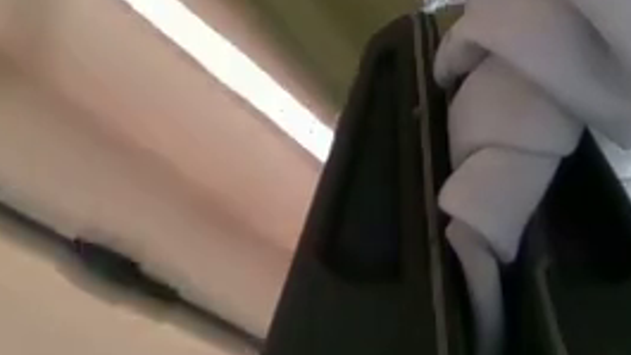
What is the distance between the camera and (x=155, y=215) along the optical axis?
0.811m

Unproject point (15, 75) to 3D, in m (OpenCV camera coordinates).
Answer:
(-0.245, -0.086, 0.651)

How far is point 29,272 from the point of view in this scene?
2.590 feet

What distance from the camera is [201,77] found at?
0.728 metres

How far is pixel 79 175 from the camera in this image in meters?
0.741

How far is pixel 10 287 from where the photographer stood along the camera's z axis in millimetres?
787

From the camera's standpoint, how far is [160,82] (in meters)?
0.709

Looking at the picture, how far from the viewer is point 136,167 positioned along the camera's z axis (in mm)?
762

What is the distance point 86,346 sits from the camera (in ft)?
2.894

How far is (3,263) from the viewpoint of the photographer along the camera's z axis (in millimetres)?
763
